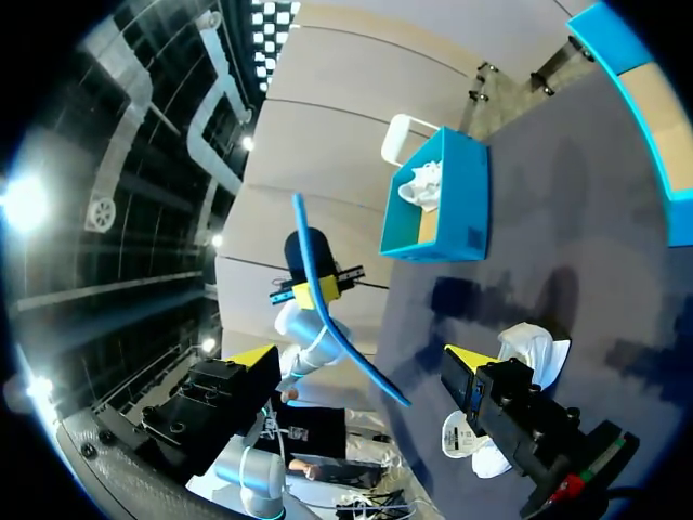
Depth to the insole @ column 327, row 321, please. Report lengths in metres. Leave out the unit.
=> 0.189
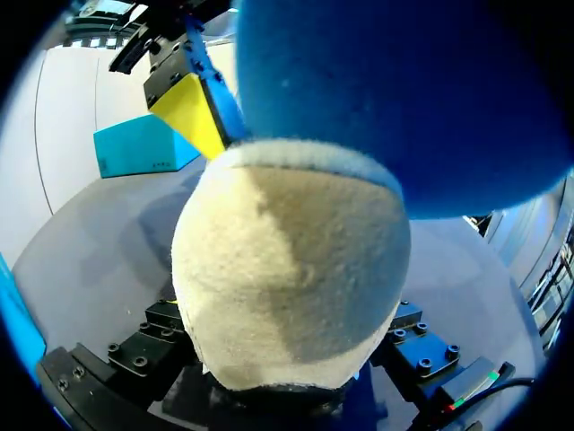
Depth to the point at column 210, row 288, please. Report lengths in metres. Leave out the unit.
=> 0.044
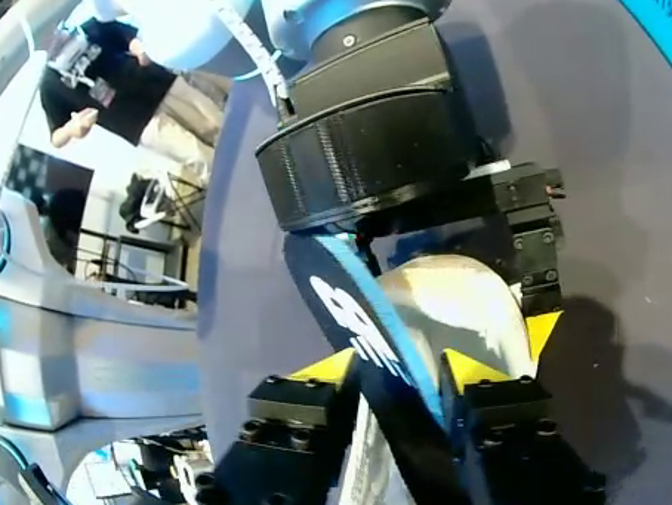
Depth to the point at column 465, row 169, please. Report lengths in metres. Leave out the unit.
=> 0.081
